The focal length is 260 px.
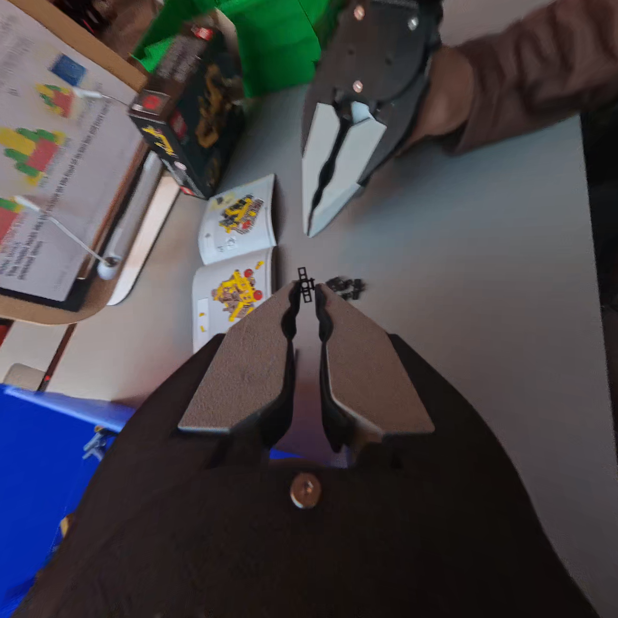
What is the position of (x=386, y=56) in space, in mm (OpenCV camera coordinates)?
(51, -166, 171)

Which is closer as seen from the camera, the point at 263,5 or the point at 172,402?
the point at 172,402

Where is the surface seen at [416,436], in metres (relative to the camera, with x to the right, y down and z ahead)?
(0.026, 0.031, 0.063)

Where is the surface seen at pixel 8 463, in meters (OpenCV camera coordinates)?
(-0.276, 0.142, 0.239)

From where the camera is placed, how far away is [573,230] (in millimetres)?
203

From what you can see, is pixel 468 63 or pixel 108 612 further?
pixel 468 63

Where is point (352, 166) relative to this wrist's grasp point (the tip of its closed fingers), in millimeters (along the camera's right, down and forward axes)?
(34, -96, 50)

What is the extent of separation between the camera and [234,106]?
0.360 m

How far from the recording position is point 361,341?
9.1 centimetres

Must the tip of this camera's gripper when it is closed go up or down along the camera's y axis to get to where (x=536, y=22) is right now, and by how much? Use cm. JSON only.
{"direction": "up", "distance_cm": 21.3}

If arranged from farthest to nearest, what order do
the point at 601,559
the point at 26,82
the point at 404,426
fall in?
the point at 26,82, the point at 601,559, the point at 404,426

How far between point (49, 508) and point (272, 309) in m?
0.356

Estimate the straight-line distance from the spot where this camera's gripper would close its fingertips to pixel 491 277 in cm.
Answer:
16.2

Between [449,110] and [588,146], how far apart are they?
0.872 feet

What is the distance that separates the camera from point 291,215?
312mm

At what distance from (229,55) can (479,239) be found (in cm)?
35.3

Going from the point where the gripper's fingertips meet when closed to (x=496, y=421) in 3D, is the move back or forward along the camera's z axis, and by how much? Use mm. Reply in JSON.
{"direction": "forward", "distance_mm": 28}

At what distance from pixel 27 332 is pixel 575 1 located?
2.476ft

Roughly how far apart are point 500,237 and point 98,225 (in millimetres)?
404

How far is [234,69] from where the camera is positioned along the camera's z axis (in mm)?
324

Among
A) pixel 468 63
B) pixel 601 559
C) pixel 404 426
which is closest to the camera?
pixel 404 426

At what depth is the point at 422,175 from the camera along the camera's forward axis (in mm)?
267

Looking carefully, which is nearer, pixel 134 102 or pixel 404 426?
pixel 404 426

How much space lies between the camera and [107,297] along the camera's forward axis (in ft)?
0.952

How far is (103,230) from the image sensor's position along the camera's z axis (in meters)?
0.290

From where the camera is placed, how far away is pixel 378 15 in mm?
168
